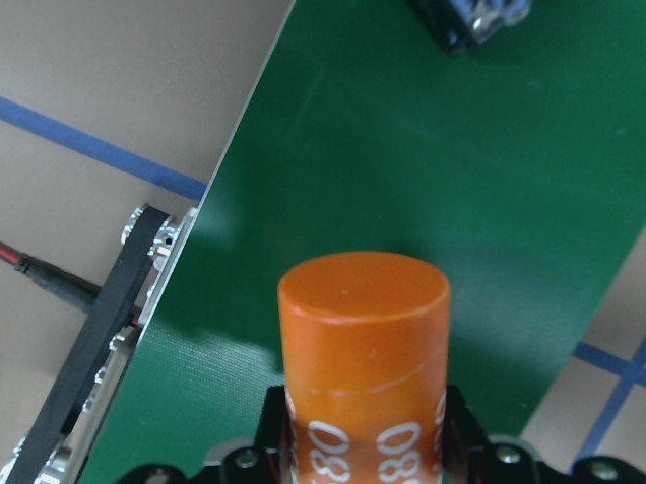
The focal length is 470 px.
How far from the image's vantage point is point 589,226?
170 mm

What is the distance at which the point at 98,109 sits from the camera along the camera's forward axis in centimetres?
22.6

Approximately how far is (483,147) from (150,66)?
158mm

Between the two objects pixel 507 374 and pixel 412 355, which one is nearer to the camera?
pixel 412 355

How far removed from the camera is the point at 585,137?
165 millimetres

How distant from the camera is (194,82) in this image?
0.226 meters

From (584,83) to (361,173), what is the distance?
83mm

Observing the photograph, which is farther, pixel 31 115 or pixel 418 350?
pixel 31 115

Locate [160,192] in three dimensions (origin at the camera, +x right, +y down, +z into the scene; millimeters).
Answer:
(-80, -25, 234)

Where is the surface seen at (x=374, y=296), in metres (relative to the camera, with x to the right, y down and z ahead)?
(0.013, 0.014, 0.121)

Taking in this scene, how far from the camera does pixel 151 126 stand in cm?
22.9

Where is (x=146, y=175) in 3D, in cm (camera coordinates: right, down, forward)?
(-8.7, -3.3, 23.2)

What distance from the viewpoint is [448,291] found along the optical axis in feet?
0.407

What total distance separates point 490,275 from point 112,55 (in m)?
0.196

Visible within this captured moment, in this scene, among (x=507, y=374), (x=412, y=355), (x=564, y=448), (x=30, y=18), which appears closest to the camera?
(x=412, y=355)

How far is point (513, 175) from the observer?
167mm

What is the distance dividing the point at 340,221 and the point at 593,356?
0.620 ft

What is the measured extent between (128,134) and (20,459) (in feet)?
0.482

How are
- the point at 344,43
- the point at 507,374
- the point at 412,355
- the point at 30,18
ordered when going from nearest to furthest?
1. the point at 412,355
2. the point at 344,43
3. the point at 507,374
4. the point at 30,18

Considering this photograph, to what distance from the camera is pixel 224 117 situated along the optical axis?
230 mm

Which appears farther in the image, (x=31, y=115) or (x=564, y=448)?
(x=564, y=448)

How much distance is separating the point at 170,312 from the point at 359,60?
0.365 ft

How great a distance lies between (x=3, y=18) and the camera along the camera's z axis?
0.217 meters
